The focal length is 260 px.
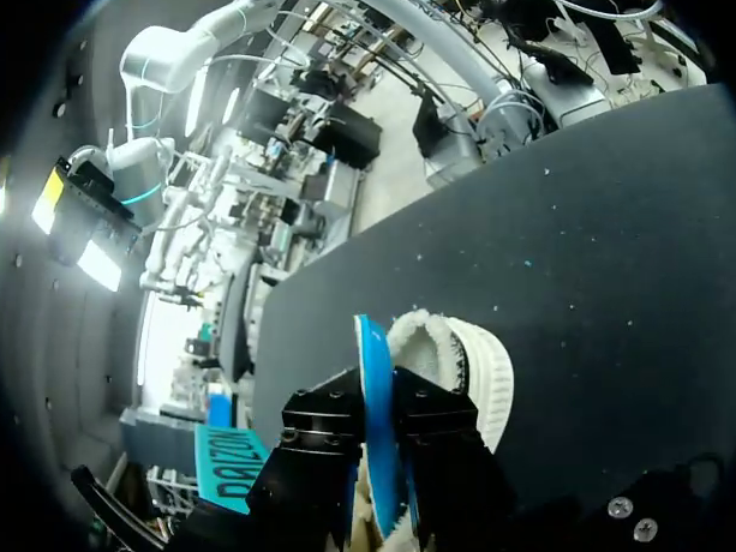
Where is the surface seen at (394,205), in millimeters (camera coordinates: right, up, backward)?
(171, 461, -1617)

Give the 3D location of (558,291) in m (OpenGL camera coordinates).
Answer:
(0.108, -0.008, -0.114)

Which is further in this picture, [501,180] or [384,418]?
[501,180]

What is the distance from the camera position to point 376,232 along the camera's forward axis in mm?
290

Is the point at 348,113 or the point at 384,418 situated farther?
the point at 348,113

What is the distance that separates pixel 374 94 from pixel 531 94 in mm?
2774

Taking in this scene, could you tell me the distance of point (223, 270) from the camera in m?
4.070

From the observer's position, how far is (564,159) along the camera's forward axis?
121 mm

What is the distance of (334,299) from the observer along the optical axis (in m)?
0.326

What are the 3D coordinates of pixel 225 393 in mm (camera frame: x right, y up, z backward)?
(-856, -688, -1219)

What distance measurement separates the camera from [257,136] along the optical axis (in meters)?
1.884

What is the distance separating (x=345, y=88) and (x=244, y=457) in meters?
4.500

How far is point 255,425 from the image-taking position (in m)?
0.511

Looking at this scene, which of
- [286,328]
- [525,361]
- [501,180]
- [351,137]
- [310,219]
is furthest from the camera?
[310,219]

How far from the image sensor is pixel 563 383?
0.096 meters

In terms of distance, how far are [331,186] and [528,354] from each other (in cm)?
194.2

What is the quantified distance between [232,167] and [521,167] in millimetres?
2119

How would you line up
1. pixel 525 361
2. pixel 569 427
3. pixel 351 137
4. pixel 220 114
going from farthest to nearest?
1. pixel 220 114
2. pixel 351 137
3. pixel 525 361
4. pixel 569 427

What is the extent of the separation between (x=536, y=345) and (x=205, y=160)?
2310 millimetres

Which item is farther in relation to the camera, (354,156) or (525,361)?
(354,156)

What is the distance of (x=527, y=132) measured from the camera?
68.4 centimetres

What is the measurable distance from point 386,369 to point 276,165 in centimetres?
246.6

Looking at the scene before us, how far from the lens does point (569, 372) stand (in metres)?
0.095
